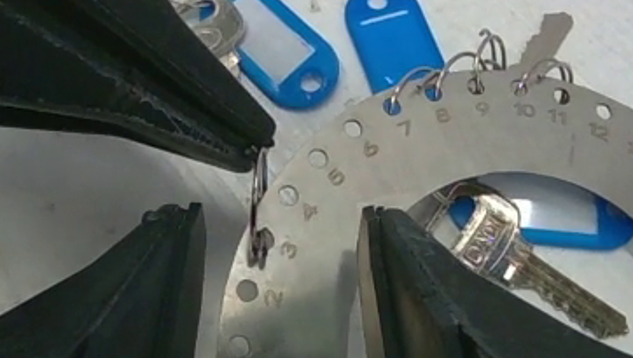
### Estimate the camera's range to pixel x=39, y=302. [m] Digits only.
0.095

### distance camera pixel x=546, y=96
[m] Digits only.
0.185

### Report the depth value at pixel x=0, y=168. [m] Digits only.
0.202

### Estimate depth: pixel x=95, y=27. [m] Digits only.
0.120

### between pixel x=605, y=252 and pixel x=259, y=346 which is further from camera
pixel x=605, y=252

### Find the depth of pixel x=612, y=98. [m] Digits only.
0.187

